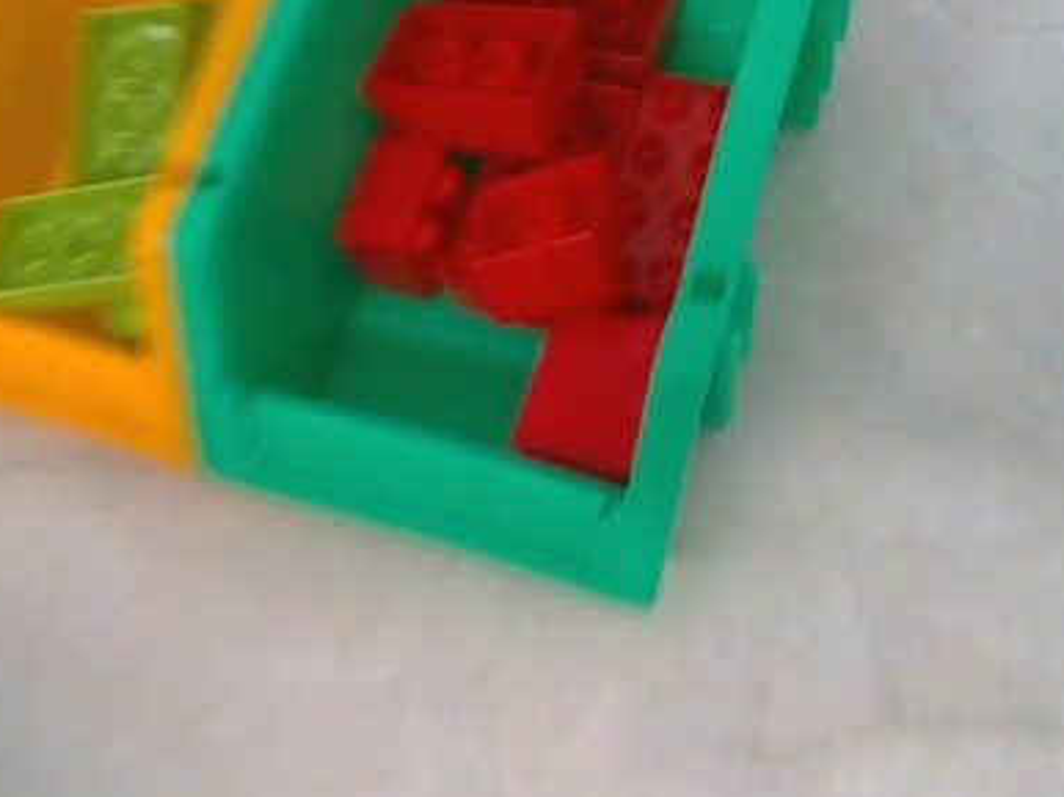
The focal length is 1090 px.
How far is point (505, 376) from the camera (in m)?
0.293
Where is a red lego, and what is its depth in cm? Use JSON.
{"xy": [483, 78], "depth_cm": 27.0}
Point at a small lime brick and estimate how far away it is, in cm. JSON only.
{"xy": [141, 51], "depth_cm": 31.1}
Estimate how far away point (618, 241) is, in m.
0.254
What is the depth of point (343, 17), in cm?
26.1
